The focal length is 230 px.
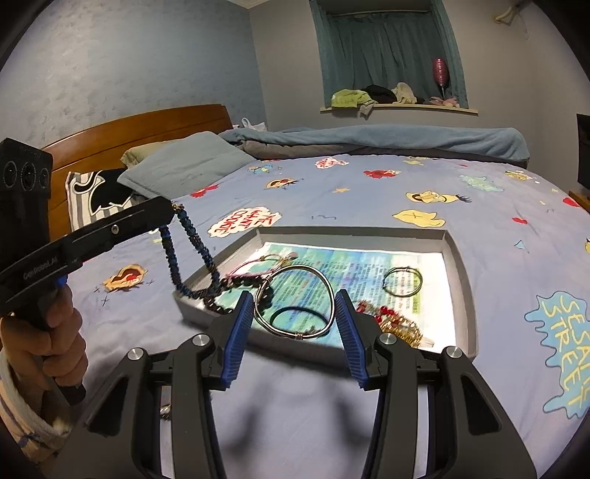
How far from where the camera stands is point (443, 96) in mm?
1728

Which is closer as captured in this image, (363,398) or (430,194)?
(363,398)

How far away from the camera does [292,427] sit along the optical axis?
11.6 centimetres

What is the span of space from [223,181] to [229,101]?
4.559 ft

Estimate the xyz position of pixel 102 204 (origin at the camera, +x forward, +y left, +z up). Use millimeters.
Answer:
(755, 864, 170)

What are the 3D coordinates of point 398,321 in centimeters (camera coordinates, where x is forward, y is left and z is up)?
(17.5, -9.3, -7.0)

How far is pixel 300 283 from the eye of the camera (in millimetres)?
268

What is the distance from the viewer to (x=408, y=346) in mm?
69

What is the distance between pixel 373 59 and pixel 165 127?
241.6 cm

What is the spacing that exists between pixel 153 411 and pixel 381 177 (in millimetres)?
721

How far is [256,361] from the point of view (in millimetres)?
174

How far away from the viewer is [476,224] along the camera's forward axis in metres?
0.298

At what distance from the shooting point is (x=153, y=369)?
62mm

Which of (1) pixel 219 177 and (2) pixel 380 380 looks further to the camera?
(1) pixel 219 177

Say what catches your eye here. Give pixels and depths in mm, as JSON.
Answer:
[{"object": "grey tray", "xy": [462, 279], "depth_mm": 168}]

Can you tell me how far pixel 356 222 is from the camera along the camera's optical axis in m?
0.392

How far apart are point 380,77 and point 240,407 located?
3.000 m

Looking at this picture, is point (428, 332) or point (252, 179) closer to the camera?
point (428, 332)
